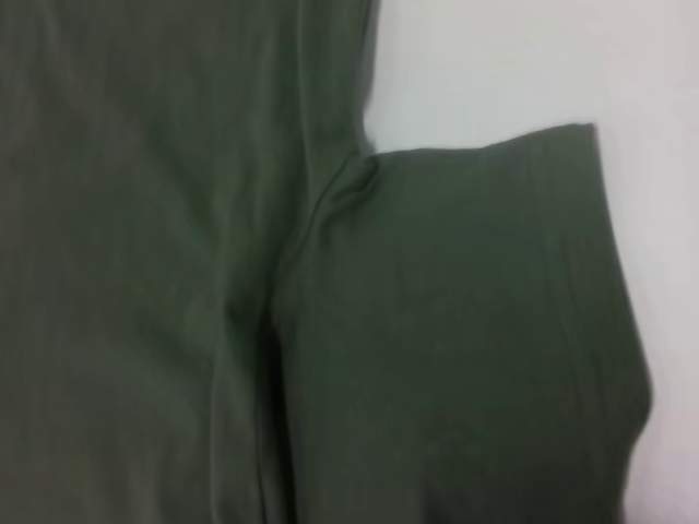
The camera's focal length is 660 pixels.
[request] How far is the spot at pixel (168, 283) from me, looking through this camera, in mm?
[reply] Somewhere near 276 mm.
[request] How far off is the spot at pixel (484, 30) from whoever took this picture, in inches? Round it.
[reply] Looks like 9 in.
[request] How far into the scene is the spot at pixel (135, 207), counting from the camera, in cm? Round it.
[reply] The camera is 29 cm from the spot at pixel (135, 207).
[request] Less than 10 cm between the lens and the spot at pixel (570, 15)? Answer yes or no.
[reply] no
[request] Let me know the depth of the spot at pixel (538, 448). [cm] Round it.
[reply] 20 cm or so.
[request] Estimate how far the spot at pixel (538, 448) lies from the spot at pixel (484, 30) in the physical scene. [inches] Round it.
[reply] About 6 in.
